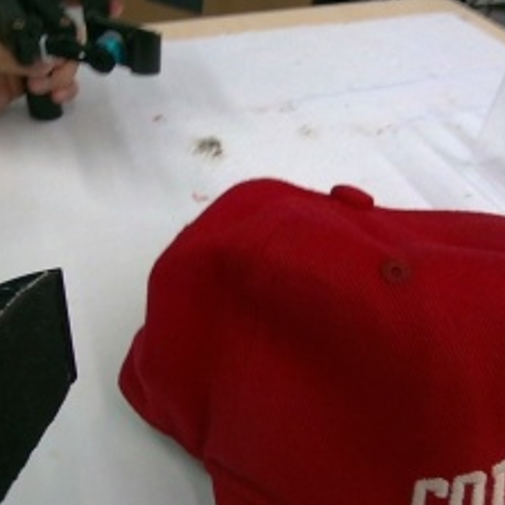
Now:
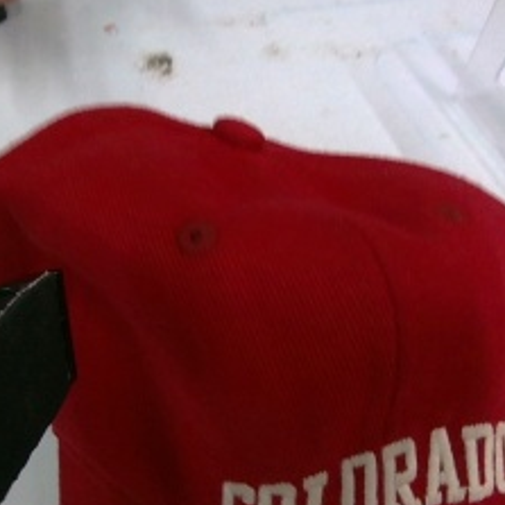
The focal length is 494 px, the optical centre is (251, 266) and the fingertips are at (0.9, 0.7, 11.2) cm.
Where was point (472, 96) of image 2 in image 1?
[484, 161]
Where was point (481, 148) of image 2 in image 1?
[501, 203]
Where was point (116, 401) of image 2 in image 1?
[302, 426]
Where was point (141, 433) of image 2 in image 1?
[326, 453]
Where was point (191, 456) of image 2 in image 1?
[377, 467]
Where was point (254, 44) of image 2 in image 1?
[289, 126]
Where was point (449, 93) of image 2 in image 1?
[463, 160]
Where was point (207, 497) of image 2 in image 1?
[396, 498]
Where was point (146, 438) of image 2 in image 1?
[330, 456]
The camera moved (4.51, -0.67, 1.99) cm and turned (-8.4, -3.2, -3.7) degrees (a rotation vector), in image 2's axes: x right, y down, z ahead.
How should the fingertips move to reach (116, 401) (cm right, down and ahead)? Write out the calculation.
Same point in image 1: (302, 426)
Lens distortion: small
Corrected for the turn = (302, 426) rotated by (8.4, 3.2, 3.7) degrees = (320, 354)
Shift in x = 320 - 116 = 204 px
Pixels from centre = 320 - 251 = 69 px
Depth = (focal length × move right - pixels from centre × move ahead) / shift = (494 × 4.51 - 69 × 1.99) / 204 = (2227.94 - 137.31) / 204 = 2090.63 / 204 = 10.2 cm
Right of the camera = (x - centre x) × depth / focal length = (116 - 251) × 10.2 / 494 = -2.8 cm
Down from the camera = (y - centre y) × depth / focal length = (401 - 266) × 10.2 / 494 = 2.8 cm
From the fingertips = (right, down, depth) - fingertips = (-2.8, 2.8, 10.2) - (0.9, 0.7, 11.2) = (-3.7, 2.1, -1.0) cm
Between the fingers? maybe
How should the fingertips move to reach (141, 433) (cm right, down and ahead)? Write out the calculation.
Same point in image 1: (326, 453)
Lens distortion: small
Corrected for the turn = (326, 453) rotated by (8.4, 3.2, 3.7) degrees = (341, 380)
Shift in x = 341 - 141 = 200 px
Pixels from centre = 341 - 251 = 90 px
Depth = (focal length × move right - pixels from centre × move ahead) / shift = (494 × 4.51 - 90 × 1.99) / 200 = (2227.94 - 179.1) / 200 = 2048.84 / 200 = 10.2 cm
Right of the camera = (x - centre x) × depth / focal length = (141 - 251) × 10.2 / 494 = -2.3 cm
Down from the camera = (y - centre y) × depth / focal length = (433 - 266) × 10.2 / 494 = 3.4 cm
From the fingertips = (right, down, depth) - fingertips = (-2.3, 3.4, 10.2) - (0.9, 0.7, 11.2) = (-3.2, 2.7, -1.0) cm
Between the fingers? no
